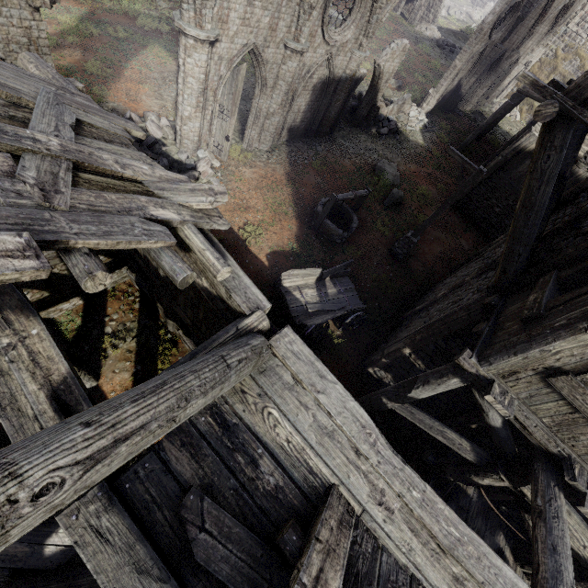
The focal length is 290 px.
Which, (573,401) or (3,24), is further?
(3,24)

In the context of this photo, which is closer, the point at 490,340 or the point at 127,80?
the point at 490,340

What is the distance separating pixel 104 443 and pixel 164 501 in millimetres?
1482

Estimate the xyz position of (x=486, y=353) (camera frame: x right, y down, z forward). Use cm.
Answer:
(323, 99, 493)

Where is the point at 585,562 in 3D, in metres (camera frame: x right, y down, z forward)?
(4.88, 4.50, 4.92)

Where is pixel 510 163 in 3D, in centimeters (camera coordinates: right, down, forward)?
(1109, -666, 1506)

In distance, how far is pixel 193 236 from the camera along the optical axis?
12.1 feet

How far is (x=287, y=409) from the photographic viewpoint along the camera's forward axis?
356cm

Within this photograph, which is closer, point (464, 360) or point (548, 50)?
point (464, 360)

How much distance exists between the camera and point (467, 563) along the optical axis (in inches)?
129

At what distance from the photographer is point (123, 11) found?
1672 centimetres

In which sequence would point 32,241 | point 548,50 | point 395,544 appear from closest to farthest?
1. point 32,241
2. point 395,544
3. point 548,50

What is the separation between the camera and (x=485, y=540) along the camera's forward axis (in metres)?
6.54

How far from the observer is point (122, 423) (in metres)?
1.90

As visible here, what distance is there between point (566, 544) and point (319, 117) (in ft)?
56.2

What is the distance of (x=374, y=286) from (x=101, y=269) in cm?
1115

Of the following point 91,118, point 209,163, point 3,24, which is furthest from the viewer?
point 209,163

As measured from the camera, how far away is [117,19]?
16266 millimetres

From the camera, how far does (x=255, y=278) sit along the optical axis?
10789 millimetres

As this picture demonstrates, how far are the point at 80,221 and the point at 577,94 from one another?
6.88 meters

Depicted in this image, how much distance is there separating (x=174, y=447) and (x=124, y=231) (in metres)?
2.22

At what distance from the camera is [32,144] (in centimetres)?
282

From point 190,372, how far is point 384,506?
2757mm
